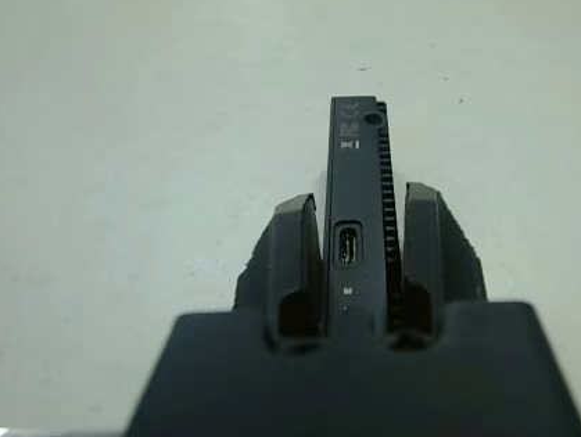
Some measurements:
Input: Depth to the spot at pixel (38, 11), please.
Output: That's 0.270 m.
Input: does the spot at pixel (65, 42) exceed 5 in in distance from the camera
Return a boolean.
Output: true
